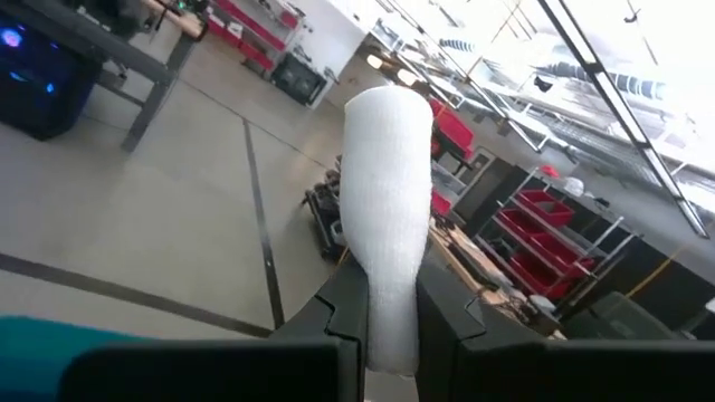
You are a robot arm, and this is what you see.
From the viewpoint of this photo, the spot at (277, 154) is 401.2 centimetres away.
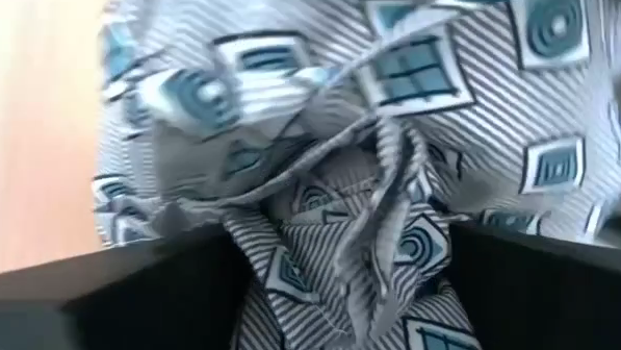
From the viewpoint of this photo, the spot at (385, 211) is 7.5 centimetres away.
